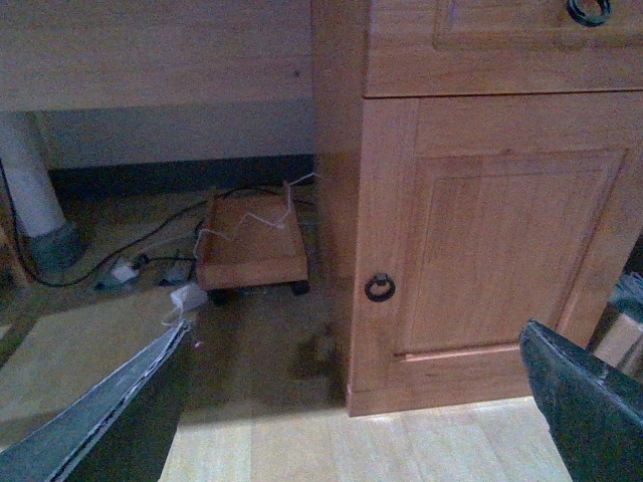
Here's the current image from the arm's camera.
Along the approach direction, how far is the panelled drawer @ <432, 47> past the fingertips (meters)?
roughly 0.346 m
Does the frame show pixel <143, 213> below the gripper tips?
no
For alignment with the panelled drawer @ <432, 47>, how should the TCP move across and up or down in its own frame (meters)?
0.096 m to the right; 0.044 m up
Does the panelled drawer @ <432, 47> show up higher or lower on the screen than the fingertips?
higher
